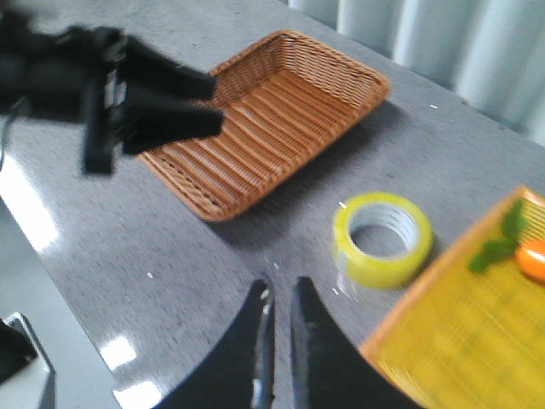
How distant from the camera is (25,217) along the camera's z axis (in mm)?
596

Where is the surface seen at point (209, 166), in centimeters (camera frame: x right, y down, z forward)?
(-9.6, -4.3, 60.8)

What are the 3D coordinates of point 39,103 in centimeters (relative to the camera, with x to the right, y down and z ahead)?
(-15.1, -5.9, 26.9)

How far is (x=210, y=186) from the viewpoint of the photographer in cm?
58.7

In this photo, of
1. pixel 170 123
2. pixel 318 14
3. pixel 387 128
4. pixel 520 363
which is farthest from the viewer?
pixel 318 14

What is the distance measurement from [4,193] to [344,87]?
53.5 cm

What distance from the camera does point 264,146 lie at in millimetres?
622

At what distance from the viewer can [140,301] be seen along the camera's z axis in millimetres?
505

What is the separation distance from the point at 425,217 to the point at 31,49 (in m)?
0.418

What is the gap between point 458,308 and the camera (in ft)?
1.491

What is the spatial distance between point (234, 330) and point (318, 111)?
1.964 feet

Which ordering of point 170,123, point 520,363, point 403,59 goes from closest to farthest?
point 170,123
point 520,363
point 403,59

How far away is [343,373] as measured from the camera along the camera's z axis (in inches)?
2.72

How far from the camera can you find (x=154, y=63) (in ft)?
1.032

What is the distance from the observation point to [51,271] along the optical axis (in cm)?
54.0

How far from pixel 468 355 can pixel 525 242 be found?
0.463 ft

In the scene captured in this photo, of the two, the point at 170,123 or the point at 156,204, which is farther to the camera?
the point at 156,204

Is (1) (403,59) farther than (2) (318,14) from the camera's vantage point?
No

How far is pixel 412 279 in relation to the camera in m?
0.491

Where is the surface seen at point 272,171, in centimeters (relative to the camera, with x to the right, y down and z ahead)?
(-0.4, -3.4, 59.2)

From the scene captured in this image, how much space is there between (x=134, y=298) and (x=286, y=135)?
0.312 meters

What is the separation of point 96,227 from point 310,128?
339mm

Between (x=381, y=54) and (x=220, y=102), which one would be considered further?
(x=381, y=54)
